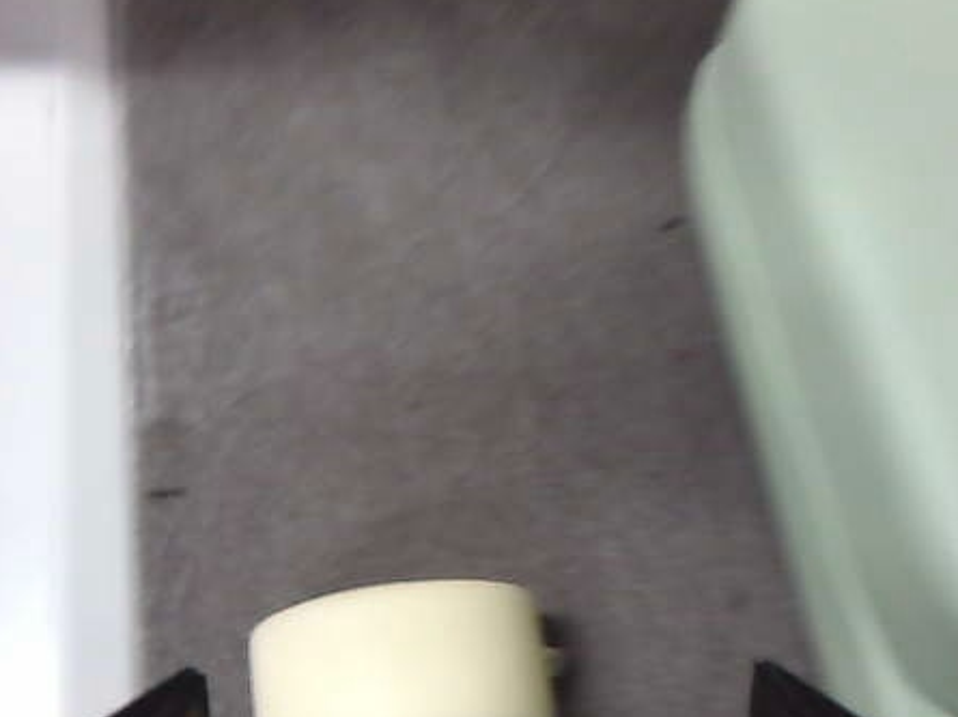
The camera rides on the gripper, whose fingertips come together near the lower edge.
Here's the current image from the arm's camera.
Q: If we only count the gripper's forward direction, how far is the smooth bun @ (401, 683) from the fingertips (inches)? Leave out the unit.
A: 2.3
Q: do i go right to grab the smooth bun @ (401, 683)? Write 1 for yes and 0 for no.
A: 0
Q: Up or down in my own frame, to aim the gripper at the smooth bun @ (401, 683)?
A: down
